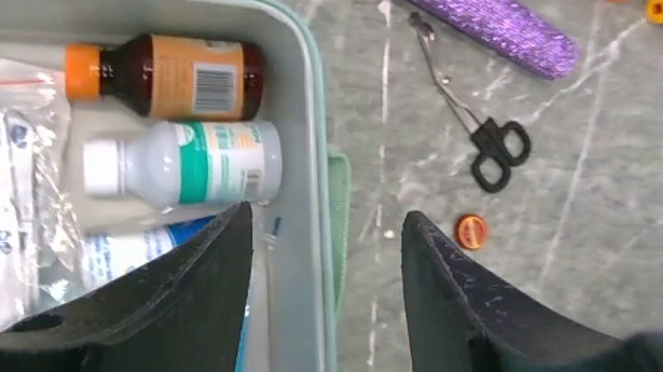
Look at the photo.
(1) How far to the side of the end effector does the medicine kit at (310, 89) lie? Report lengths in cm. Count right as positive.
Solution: -1.6
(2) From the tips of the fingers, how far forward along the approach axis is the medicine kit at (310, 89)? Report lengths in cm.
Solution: 13.2
